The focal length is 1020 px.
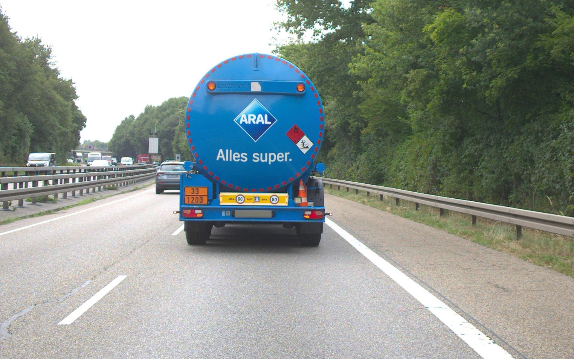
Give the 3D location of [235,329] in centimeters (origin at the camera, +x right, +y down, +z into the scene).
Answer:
(-45, 138, 930)

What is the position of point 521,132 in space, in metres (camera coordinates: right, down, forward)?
(7.47, -1.36, 32.34)

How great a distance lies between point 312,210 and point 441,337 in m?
7.65

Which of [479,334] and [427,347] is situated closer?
[427,347]

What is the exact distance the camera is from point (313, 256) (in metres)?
17.6

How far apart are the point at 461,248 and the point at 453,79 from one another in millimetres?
15250

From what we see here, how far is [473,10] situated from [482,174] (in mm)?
7018

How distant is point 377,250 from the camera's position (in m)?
19.1

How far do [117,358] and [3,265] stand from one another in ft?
26.4

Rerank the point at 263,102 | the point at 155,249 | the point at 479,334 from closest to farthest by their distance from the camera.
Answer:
1. the point at 479,334
2. the point at 263,102
3. the point at 155,249

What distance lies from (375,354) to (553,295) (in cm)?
473

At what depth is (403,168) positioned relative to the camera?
50767mm

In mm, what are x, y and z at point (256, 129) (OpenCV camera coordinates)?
(-454, -735, 16542)

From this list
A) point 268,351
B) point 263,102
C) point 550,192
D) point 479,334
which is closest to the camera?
point 268,351

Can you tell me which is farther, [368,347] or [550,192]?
[550,192]

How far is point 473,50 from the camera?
30.3 meters

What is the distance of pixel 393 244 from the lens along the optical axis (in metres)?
20.7

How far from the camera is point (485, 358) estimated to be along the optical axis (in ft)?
26.3

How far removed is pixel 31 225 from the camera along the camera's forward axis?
86.5ft

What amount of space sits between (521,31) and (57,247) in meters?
14.9

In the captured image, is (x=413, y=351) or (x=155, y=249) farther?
(x=155, y=249)

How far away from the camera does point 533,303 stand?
1132 centimetres

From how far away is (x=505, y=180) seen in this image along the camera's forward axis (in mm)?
32331
